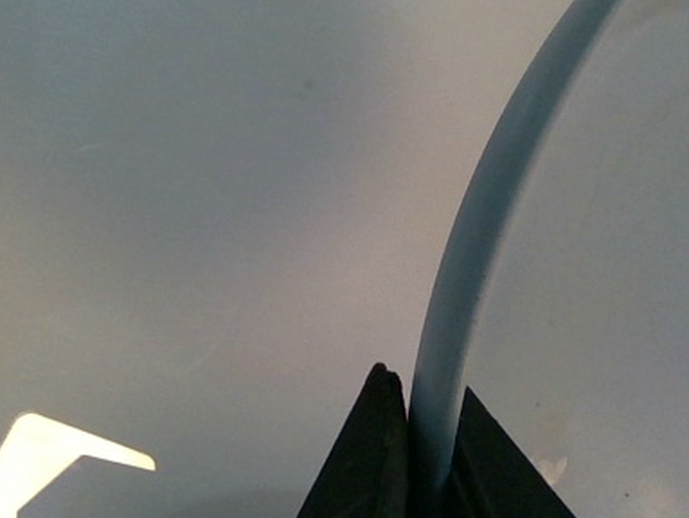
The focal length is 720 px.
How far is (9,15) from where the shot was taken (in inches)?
11.18

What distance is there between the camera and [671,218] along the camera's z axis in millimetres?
134

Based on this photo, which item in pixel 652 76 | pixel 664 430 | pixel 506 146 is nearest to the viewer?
pixel 506 146

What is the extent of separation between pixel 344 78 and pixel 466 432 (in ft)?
1.007

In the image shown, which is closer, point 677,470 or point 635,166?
point 635,166

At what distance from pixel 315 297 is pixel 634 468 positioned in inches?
9.03

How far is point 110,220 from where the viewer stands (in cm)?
30.4

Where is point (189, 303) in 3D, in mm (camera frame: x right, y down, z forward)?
(-70, 20, 325)

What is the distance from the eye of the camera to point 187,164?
0.322 m

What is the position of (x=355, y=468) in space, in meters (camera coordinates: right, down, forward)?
(0.001, 0.022, 0.078)

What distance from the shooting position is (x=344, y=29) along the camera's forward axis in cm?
36.9

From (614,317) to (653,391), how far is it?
2.1 cm

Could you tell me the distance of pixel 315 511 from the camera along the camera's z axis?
0.237ft

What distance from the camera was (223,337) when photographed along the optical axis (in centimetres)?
33.4

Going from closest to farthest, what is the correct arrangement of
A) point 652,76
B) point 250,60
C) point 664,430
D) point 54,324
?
point 652,76
point 664,430
point 54,324
point 250,60

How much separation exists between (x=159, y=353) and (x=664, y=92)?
247 mm

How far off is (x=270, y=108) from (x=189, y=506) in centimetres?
18.8

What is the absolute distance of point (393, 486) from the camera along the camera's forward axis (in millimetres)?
76

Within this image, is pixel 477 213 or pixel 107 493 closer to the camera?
pixel 477 213

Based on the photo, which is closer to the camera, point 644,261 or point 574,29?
point 574,29

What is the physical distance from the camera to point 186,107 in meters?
0.321

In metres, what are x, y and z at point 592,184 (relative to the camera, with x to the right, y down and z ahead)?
(0.042, -0.013, 0.121)

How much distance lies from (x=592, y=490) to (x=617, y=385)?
0.80 inches
